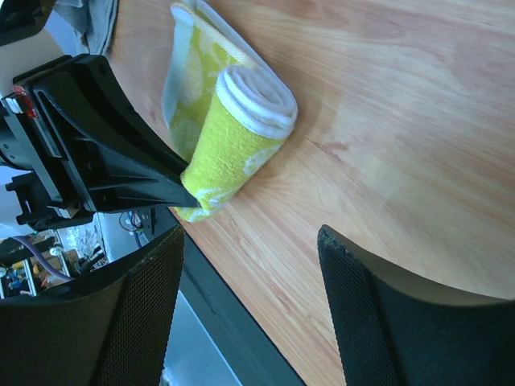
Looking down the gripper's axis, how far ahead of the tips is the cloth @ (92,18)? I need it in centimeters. 35.4 centimeters.
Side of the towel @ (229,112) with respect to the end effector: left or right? Left.
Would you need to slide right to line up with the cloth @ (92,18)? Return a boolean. False
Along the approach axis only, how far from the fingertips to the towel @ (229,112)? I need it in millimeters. 57 millimeters.
